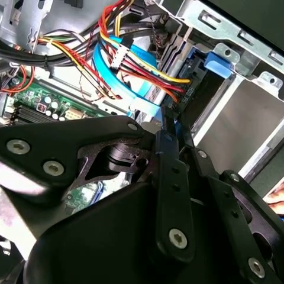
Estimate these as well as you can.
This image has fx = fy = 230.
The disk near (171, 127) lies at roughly 137 mm from the camera.
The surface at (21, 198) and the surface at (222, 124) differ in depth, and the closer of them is the surface at (21, 198).
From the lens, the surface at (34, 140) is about 78 mm away.
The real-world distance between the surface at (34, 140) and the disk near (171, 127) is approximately 80 mm.
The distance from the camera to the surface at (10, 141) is 73 mm.
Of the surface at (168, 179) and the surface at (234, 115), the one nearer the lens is the surface at (168, 179).
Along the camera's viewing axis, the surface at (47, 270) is 53 mm out.
